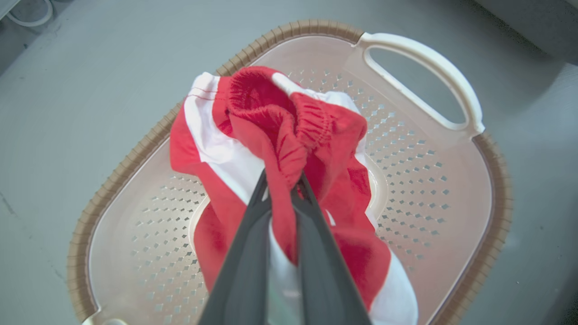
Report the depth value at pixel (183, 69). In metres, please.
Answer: 0.343 metres or so.
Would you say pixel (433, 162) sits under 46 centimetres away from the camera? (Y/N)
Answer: Y
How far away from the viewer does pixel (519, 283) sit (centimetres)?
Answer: 27.2 centimetres from the camera.
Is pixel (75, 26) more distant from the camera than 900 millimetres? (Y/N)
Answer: N
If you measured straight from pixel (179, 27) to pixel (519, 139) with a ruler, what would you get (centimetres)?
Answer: That's roughly 54.7 centimetres.
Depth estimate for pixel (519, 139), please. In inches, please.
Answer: That's 12.1 inches.
